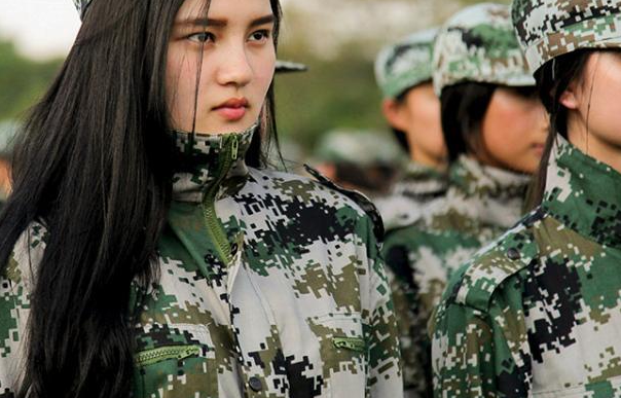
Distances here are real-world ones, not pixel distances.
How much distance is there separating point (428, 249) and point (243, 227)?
2.27m

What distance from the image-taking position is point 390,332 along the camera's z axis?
3.42m

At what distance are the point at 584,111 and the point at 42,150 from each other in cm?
157

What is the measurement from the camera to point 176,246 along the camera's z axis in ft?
10.7

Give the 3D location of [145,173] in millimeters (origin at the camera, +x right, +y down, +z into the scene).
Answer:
(-401, -63, 3208)

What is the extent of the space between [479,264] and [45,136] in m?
1.26

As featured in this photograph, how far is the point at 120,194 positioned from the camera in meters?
3.16

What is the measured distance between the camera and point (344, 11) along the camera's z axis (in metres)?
52.3

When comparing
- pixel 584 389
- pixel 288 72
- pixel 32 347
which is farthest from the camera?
pixel 288 72

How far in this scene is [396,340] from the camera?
3.43 m

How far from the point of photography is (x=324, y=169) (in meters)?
12.5

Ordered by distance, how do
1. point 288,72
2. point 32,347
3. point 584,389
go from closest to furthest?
point 32,347 < point 584,389 < point 288,72

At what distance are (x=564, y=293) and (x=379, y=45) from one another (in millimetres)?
47501

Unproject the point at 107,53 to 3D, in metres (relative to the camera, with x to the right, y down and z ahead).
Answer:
(-0.50, -0.35, 3.22)

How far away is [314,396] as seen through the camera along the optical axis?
10.3 ft

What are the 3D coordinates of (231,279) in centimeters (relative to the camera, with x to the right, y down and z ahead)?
(-19, 19, 317)

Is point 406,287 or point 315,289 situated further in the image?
point 406,287

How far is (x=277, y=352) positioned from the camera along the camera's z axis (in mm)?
3132

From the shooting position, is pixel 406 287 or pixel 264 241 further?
pixel 406 287

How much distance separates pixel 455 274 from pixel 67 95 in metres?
1.24

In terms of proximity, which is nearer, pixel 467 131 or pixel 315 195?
pixel 315 195

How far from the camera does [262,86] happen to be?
3.25m

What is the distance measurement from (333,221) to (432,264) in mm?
2044
